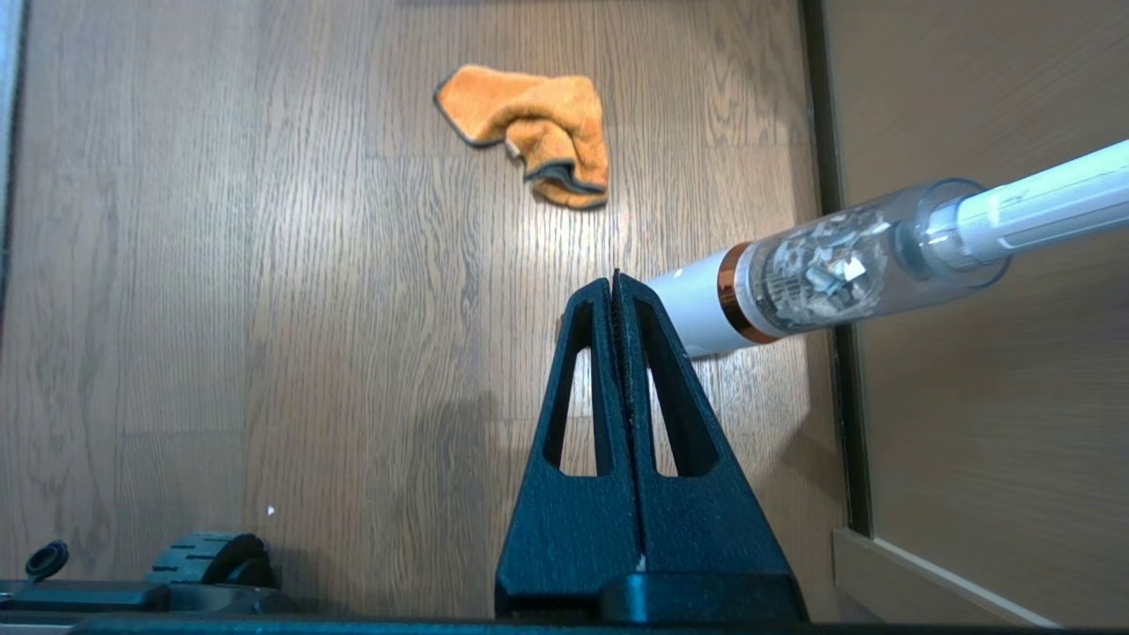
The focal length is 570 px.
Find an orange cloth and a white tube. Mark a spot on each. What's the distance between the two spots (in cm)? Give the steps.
Orange cloth: pixel (534, 111), depth ~ 59.7 cm
White tube: pixel (1064, 204), depth ~ 22.5 cm
Gap in the image plane ~ 29.0 cm
Depth gap = 59.7 - 22.5 = 37.2 cm
Distance = sqrt(gap in the image plane**2 + depth gap**2) = sqrt(29.0**2 + 37.2**2) = 47.2 cm
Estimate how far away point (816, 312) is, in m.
0.33
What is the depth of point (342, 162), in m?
0.63
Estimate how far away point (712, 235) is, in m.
0.62
